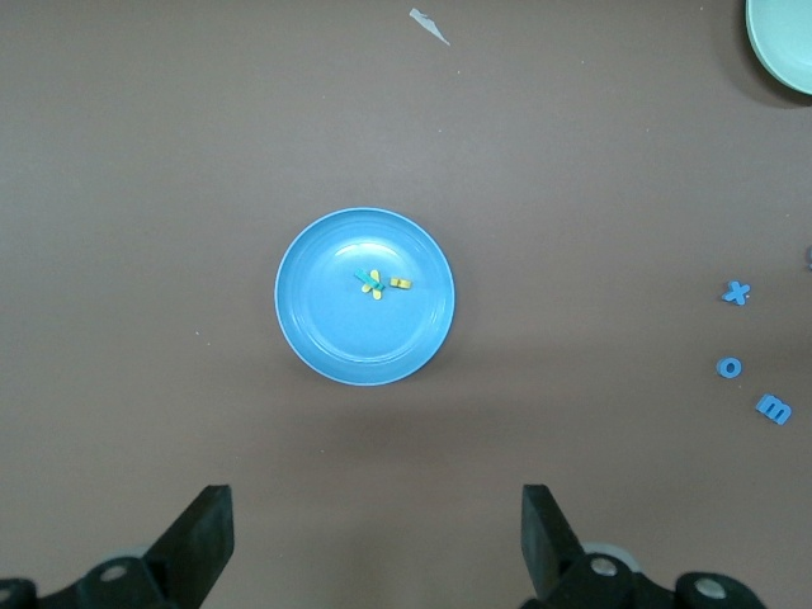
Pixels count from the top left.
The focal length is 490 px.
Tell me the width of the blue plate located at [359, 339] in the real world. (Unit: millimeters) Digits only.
196

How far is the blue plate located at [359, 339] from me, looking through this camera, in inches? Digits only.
22.2

